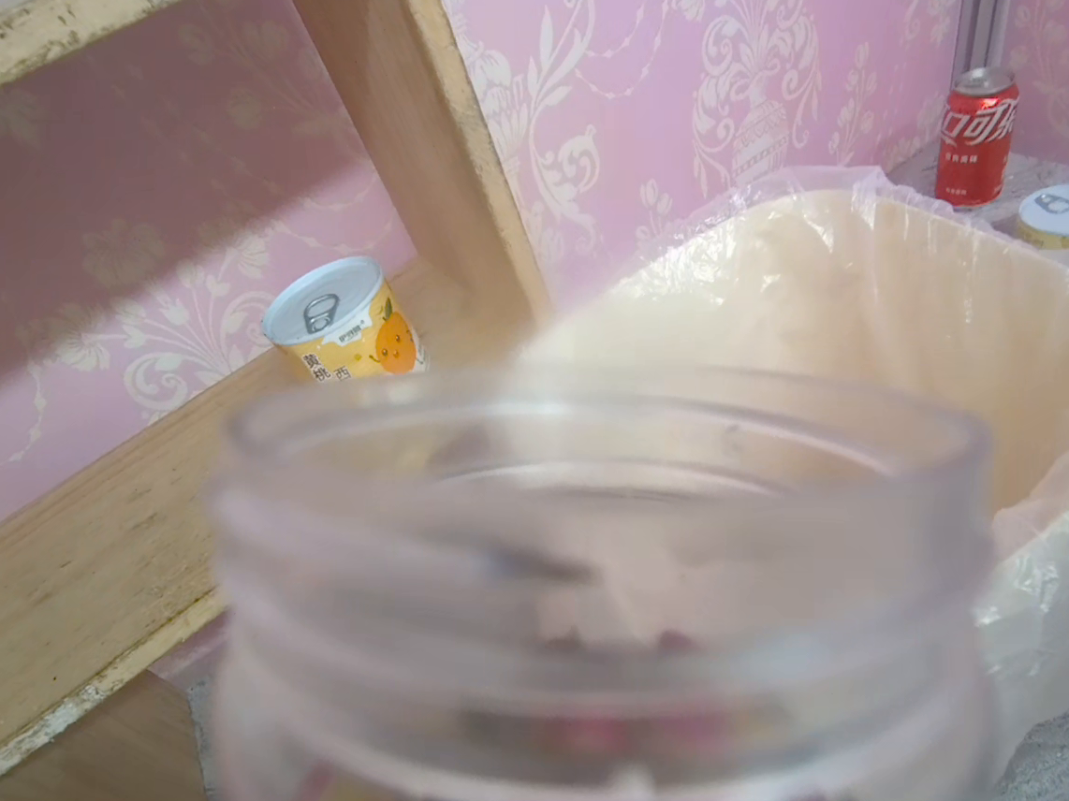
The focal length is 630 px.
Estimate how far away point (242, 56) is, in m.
0.414
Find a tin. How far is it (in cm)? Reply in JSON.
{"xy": [982, 99], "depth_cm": 61.5}
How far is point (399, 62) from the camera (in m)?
0.300
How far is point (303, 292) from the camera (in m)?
0.372
